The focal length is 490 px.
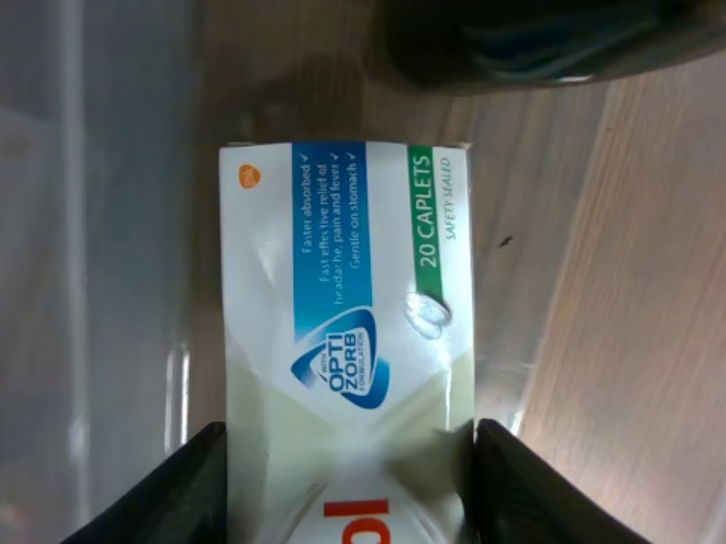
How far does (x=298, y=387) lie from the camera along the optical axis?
3.40 inches

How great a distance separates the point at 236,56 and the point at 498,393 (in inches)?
5.11

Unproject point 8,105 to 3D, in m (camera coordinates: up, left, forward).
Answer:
(0.041, 0.088, 0.119)

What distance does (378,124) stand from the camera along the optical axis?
13.2 cm

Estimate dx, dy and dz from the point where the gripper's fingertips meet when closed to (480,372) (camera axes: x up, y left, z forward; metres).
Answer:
(0.001, -0.041, 0.067)

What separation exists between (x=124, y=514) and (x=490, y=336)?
0.397 ft

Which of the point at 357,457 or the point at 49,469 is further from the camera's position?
the point at 49,469

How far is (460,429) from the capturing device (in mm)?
87

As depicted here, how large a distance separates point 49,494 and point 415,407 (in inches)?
5.57

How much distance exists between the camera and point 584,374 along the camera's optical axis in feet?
0.550

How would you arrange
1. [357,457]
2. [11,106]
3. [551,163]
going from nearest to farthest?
[357,457] < [11,106] < [551,163]

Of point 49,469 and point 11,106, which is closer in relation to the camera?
point 11,106

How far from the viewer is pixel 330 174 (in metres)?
0.092

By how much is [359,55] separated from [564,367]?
0.390ft

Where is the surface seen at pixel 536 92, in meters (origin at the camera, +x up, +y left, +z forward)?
(0.049, -0.047, 0.134)

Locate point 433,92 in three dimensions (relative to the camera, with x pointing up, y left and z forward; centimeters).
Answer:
(4.8, -1.9, 13.1)

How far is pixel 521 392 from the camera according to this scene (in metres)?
0.167

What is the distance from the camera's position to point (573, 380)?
0.168 m

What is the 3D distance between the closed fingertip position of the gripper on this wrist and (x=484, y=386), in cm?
8.1

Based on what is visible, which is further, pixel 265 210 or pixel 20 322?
pixel 20 322

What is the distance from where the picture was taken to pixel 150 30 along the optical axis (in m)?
0.118

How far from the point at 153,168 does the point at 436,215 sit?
8.0 cm

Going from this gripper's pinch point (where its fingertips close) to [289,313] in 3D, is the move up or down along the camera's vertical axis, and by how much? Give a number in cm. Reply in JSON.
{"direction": "up", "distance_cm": 2.6}

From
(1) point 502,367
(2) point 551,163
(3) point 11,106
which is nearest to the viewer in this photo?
(3) point 11,106

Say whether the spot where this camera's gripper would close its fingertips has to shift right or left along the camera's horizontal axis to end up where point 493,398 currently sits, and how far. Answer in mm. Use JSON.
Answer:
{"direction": "right", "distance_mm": 46}

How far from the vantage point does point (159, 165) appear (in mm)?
129

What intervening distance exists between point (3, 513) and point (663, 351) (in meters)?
0.228
